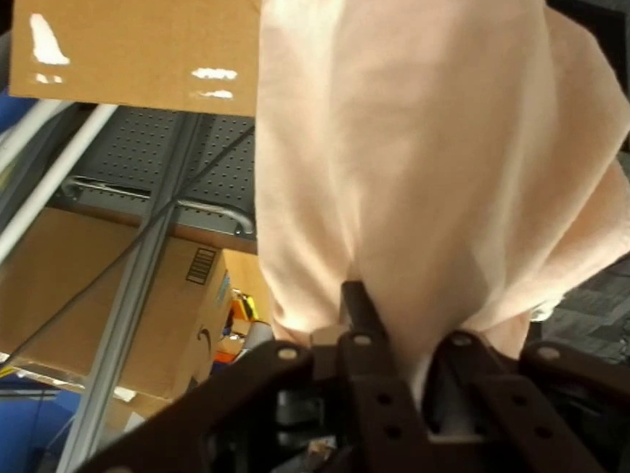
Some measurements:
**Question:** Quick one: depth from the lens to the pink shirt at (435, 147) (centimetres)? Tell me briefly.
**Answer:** 14.4 cm from the camera.

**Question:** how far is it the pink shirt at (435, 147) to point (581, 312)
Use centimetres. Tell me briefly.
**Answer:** approx 288.3 cm

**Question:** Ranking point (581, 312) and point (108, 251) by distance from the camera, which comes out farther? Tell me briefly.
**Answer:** Point (581, 312).

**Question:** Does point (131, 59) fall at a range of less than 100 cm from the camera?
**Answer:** yes

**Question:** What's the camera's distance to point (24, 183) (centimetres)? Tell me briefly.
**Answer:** 116.9 cm.

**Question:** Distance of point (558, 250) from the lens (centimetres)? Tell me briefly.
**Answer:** About 15.4 cm from the camera.

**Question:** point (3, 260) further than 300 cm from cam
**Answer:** no

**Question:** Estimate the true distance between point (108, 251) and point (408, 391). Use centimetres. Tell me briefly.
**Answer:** Estimated: 106.7 cm.

